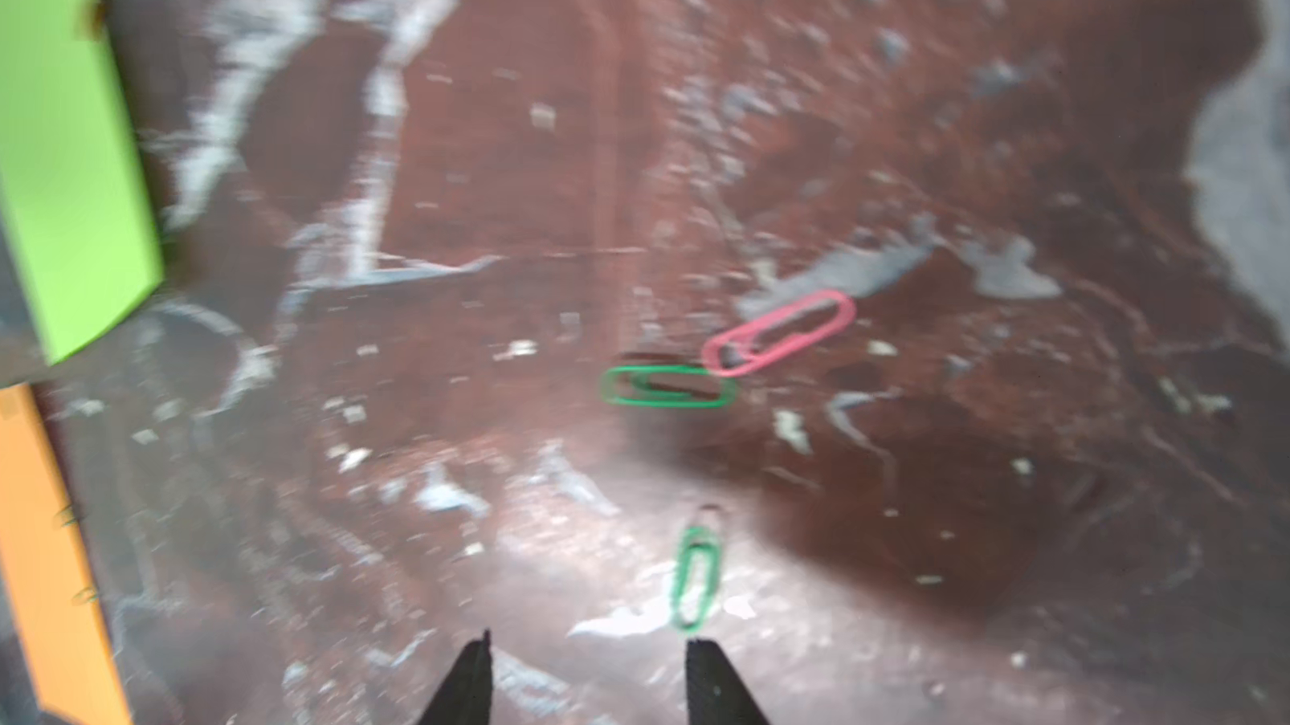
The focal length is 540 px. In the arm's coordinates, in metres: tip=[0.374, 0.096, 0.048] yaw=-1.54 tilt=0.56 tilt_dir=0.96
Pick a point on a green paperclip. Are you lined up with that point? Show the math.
Green paperclip: at (697, 580)
Where the gripper would land: (661, 571)
Gap right in the image: about 0.009 m
Gap up in the image: about 0.000 m
Image right, in the arm's axes = (cos(yaw), sin(yaw)) = (cos(-1.54), sin(-1.54)) = (0.031, -1.000)
Image up, in the arm's axes = (-sin(yaw), cos(yaw)) = (1.000, 0.031)
Move = gap right * image right + gap up * image up = 0.009 * (0.031, -1.000) + 0.000 * (1.000, 0.031) = (0.000, -0.009) m
New position = tip + move = (0.374, 0.096) + (0.000, -0.009) = (0.374, 0.087) m
Distance to move = sqrt(0.000^2 + (-0.009)^2) = 0.009 m
Lined up (within 0.02 m)? 0.009 < 0.02, so yes
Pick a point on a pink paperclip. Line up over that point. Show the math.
Pink paperclip: at (781, 331)
Where the gripper would land: (661, 571)
Gap right in the image: about 0.025 m
Gap up in the image: about 0.054 m
Image right, in the arm's axes = (cos(yaw), sin(yaw)) = (cos(-1.54), sin(-1.54)) = (0.031, -1.000)
Image up, in the arm's axes = (-sin(yaw), cos(yaw)) = (1.000, 0.031)
Move = gap right * image right + gap up * image up = 0.025 * (0.031, -1.000) + 0.054 * (1.000, 0.031) = (0.055, -0.023) m
New position = tip + move = (0.374, 0.096) + (0.055, -0.023) = (0.429, 0.073) m
Distance to move = sqrt(0.055^2 + (-0.023)^2) = 0.060 m
Lined up before moving (within 0.02 m)? 0.060 >= 0.02, so no
